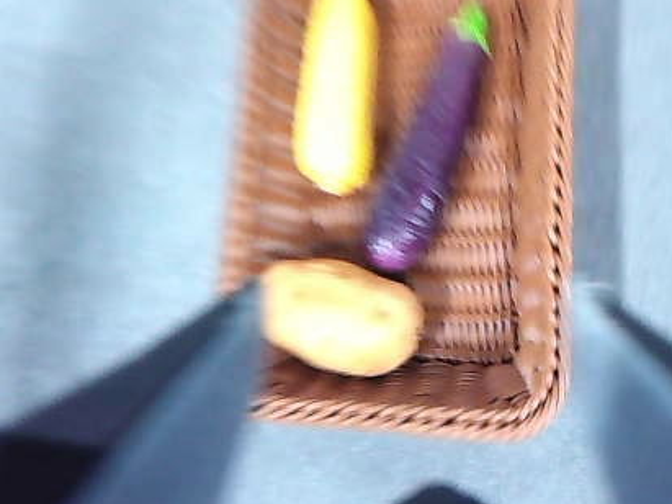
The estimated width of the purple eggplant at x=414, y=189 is 3 centimeters.
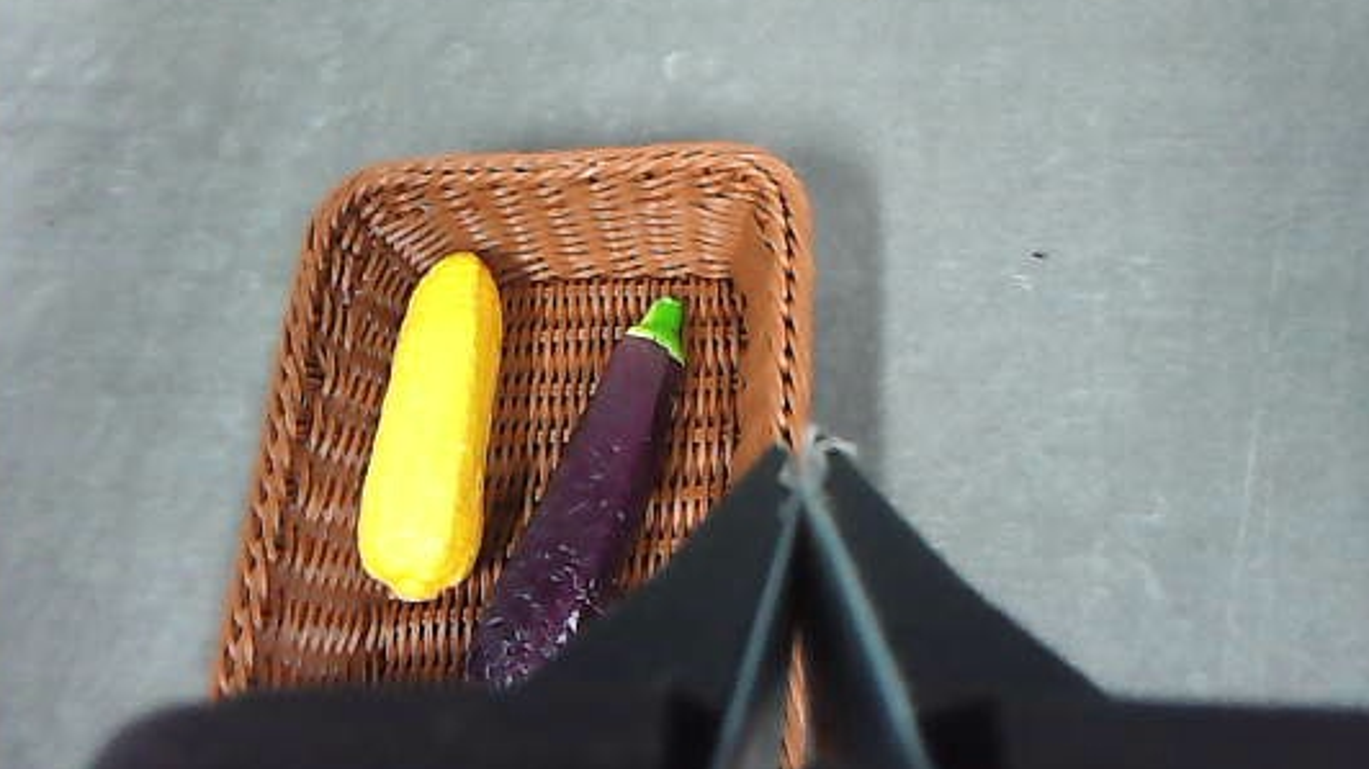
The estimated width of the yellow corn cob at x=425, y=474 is 4 centimeters.
